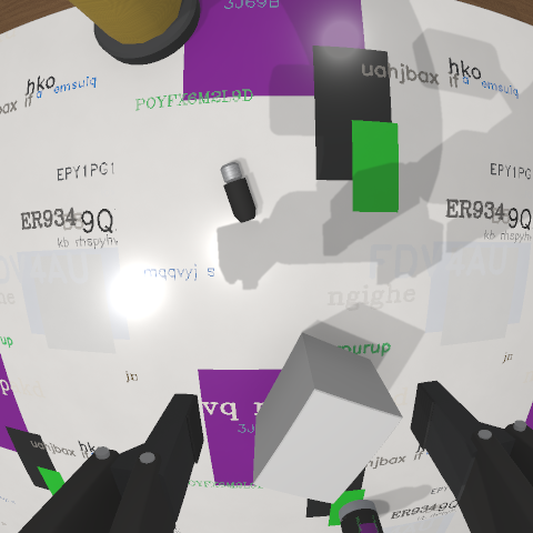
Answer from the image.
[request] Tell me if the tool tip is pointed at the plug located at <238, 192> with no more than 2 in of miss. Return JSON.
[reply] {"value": false}
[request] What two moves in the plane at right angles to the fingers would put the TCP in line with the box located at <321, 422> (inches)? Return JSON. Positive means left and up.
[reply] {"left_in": -0.6, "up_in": -2.1}
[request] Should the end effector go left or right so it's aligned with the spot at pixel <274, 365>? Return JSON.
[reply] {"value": "left"}
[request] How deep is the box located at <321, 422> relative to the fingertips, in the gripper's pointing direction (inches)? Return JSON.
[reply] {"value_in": 2.7}
